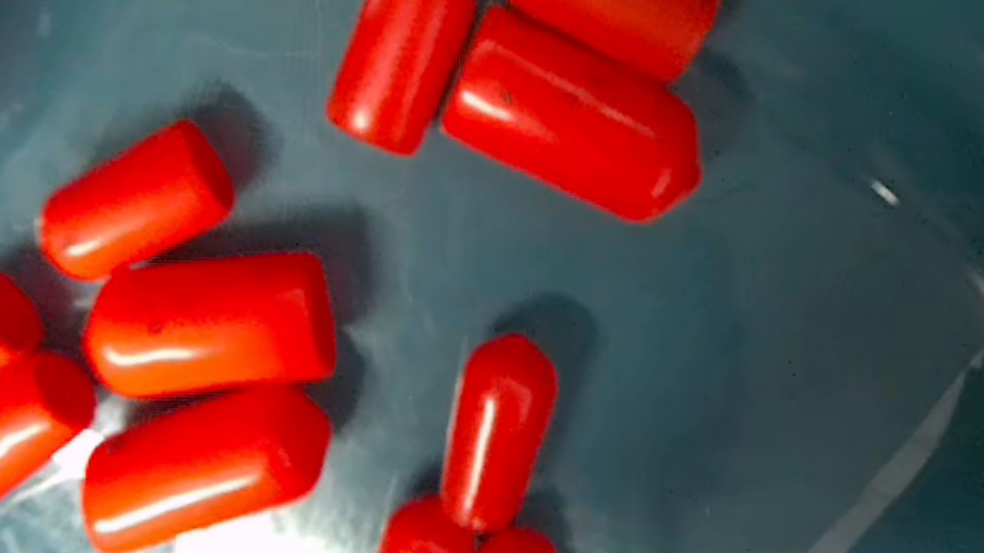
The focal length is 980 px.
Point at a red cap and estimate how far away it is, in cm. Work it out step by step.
Location: (209, 328)
Opposite edges: (85, 339), (333, 314)
Span in pixels = √((333 − 85)² + (339 − 314)²) = 249 px
True span ≈ 2.3 cm
Distance = focal length × true span / span in pixels = 980 × 2.3 / 249 = 9.1 cm
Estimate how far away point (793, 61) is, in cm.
9.7
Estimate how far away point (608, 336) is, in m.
0.103
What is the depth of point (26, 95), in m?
0.095
